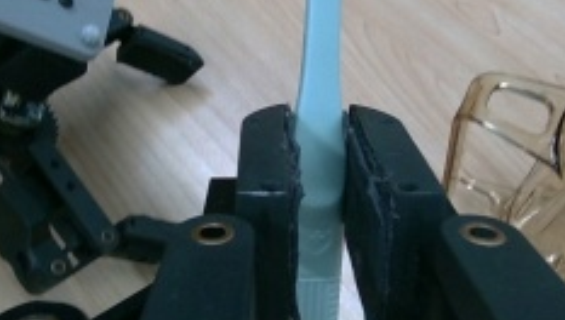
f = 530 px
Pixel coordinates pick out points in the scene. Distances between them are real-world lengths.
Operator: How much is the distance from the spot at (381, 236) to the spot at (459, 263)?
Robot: 1.5 cm
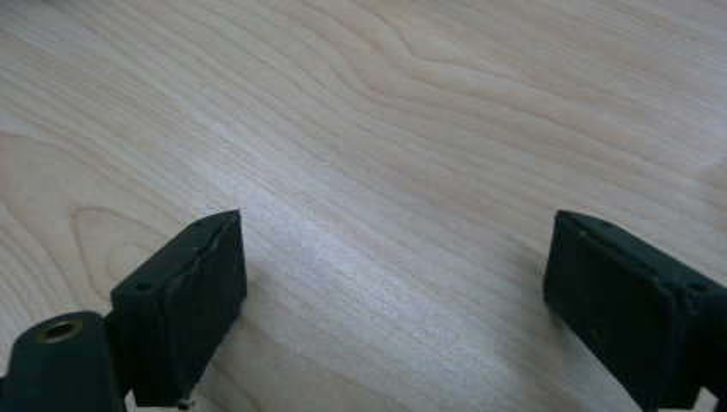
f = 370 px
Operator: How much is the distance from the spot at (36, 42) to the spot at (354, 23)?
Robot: 12.9 cm
